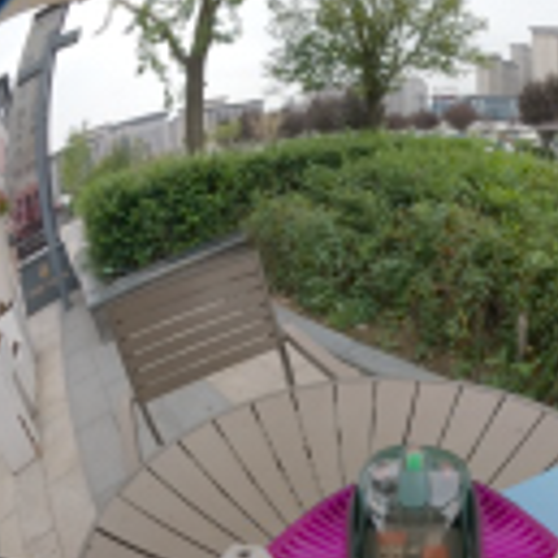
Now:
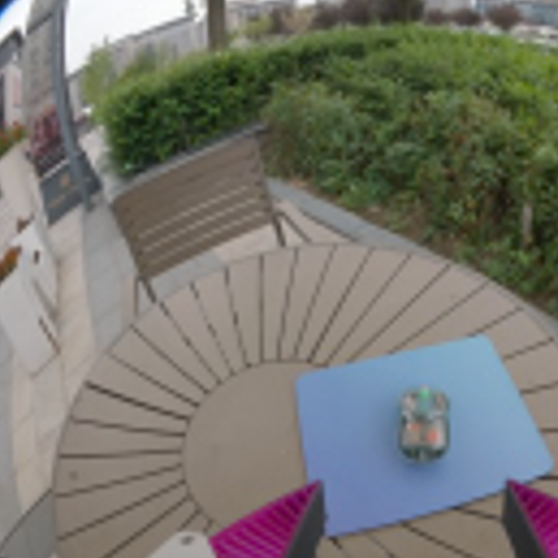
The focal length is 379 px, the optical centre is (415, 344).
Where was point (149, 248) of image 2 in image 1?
[144, 368]
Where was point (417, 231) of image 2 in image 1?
[410, 350]
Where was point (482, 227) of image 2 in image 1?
[477, 341]
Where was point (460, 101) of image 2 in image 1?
[447, 213]
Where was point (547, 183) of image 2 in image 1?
[539, 290]
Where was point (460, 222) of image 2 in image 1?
[456, 338]
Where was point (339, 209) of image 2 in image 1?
[328, 330]
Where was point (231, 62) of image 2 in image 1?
[210, 166]
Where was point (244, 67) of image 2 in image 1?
[223, 172]
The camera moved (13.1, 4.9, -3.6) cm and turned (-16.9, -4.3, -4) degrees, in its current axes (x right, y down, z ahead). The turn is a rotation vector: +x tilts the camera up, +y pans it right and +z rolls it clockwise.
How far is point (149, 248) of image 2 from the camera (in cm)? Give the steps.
In image 1: (144, 368)
Lens distortion: too large to triangulate
Depth by eye ≈ 89.7 cm
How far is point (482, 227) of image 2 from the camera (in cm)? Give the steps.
In image 1: (477, 341)
Lens distortion: too large to triangulate
Depth by eye ≈ 180.3 cm
